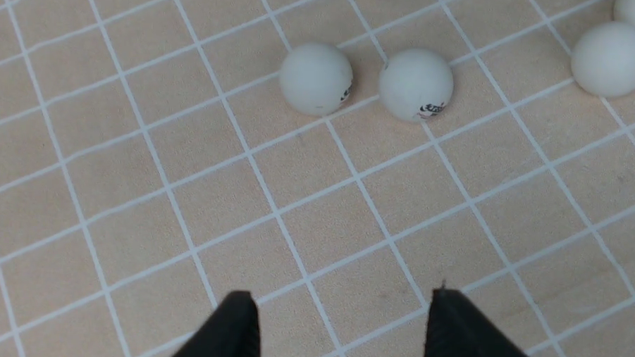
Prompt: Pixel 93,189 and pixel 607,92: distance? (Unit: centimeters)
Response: 28.1 cm

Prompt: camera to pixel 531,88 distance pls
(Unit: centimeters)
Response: 36.1 cm

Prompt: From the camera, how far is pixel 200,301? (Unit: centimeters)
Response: 32.5 cm

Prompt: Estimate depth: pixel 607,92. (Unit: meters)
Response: 0.336 m

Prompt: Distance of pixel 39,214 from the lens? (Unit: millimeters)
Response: 347 mm

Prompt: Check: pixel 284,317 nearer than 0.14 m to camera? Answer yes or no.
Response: no

